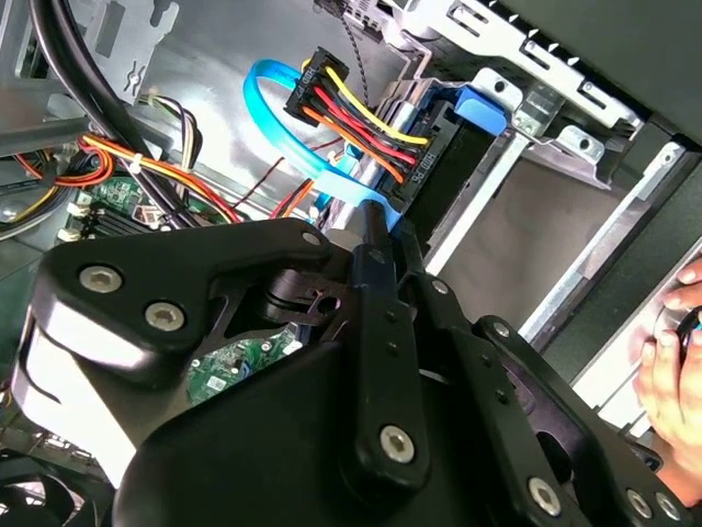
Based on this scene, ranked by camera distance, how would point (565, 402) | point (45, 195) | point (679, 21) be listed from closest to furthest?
point (565, 402) < point (679, 21) < point (45, 195)

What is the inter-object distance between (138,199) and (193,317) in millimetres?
257

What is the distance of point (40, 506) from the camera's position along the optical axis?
297 mm

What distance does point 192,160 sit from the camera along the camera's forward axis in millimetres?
238

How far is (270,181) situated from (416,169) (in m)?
0.185

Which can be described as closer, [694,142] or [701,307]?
[694,142]

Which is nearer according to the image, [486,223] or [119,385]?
[119,385]

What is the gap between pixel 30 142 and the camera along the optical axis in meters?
0.213

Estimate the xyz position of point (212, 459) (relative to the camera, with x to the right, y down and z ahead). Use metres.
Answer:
(-0.018, 0.026, 0.058)

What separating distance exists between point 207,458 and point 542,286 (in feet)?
0.579

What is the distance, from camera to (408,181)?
14.6 centimetres

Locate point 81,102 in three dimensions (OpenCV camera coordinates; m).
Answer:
(-0.114, -0.067, 0.183)

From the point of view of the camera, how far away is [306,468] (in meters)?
0.062

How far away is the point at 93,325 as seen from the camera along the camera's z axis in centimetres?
6.4

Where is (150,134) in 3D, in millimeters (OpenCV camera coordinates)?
(-134, -86, 291)

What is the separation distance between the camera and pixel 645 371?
361 millimetres

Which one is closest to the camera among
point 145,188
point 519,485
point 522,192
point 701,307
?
point 519,485

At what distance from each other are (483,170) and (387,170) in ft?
0.111

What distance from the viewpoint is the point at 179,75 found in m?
0.281

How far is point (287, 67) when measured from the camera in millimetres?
174

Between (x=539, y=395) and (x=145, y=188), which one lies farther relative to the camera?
(x=145, y=188)

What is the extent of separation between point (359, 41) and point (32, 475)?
375mm

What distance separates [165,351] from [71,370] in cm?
1.6
